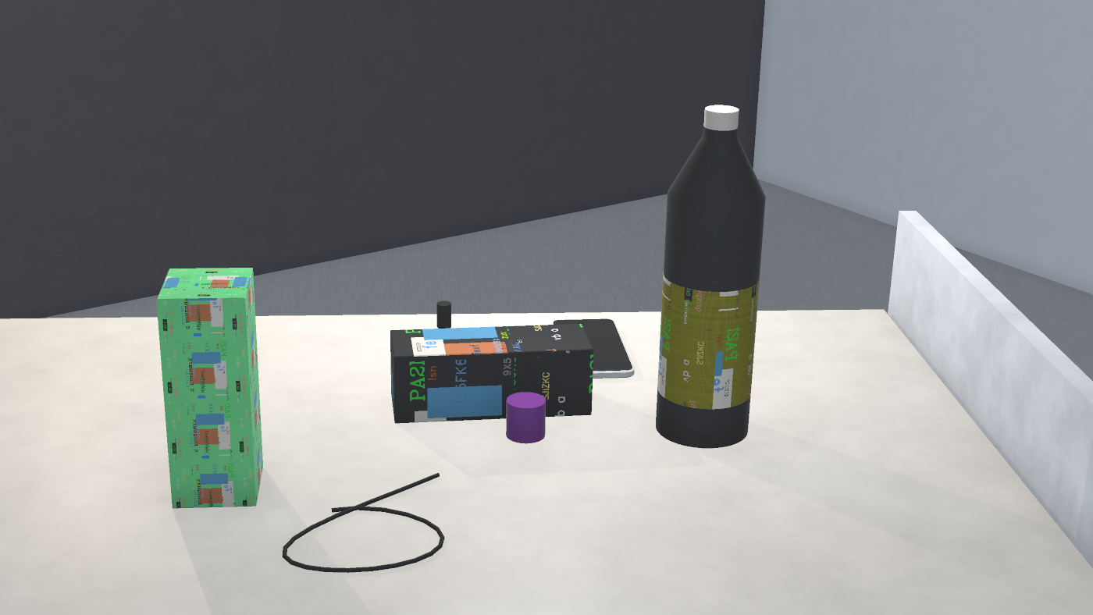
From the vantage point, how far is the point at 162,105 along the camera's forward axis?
3.771 m

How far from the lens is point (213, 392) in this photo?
1.242m

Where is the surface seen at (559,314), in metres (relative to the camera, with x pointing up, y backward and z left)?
(-0.008, -1.717, -0.015)

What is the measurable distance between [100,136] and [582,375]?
2561 mm

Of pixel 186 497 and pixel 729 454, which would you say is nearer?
pixel 186 497

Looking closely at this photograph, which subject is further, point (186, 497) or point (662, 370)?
point (662, 370)

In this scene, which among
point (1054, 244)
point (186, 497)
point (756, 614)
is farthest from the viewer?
point (1054, 244)

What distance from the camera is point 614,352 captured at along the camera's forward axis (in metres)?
1.596

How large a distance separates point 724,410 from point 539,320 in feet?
1.179

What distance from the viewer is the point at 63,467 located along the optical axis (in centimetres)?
134.2

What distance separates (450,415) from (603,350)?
0.731 feet

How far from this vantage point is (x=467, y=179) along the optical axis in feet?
14.390

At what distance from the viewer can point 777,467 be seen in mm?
1373

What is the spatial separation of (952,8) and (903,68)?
24.9cm

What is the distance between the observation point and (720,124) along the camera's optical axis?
1325 mm

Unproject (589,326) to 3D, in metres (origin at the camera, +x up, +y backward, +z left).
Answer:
(-0.021, -1.663, -0.048)

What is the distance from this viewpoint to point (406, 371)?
1.423 meters

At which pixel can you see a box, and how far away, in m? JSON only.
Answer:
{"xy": [211, 386], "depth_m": 1.240}
